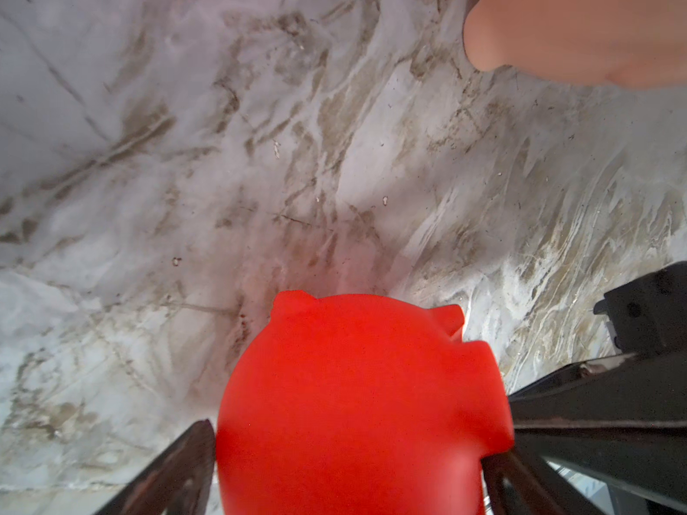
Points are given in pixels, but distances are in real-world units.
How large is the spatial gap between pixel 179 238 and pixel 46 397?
0.279ft

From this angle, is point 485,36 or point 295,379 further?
point 485,36

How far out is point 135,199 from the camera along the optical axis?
0.120m

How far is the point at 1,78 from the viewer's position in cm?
10.0

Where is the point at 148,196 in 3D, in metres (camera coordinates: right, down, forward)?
(-0.079, -0.023, 0.121)

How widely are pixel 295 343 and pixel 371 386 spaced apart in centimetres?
2.8

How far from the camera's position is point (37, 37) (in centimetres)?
10.1

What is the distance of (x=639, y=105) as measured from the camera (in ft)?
0.651

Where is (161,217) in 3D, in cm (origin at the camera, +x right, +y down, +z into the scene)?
(-7.5, -1.5, 12.4)

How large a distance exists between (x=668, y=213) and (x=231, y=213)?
339mm

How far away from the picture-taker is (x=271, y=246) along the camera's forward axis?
141mm

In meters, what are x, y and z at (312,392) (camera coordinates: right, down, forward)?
(-0.009, 0.036, 0.082)

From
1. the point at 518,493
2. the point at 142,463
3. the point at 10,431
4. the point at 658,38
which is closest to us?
the point at 518,493

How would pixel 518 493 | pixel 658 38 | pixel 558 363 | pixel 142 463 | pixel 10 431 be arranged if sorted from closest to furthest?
pixel 518 493, pixel 658 38, pixel 10 431, pixel 142 463, pixel 558 363

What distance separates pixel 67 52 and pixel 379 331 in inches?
5.38

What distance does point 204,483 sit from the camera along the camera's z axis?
82 mm

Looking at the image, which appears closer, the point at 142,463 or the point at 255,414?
the point at 255,414

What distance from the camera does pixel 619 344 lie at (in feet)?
0.427

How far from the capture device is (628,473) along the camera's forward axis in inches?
3.16

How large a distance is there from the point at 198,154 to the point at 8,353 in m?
0.105

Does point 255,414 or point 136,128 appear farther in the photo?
point 136,128

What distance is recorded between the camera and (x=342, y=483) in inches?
2.87

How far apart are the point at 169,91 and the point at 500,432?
15.4 cm
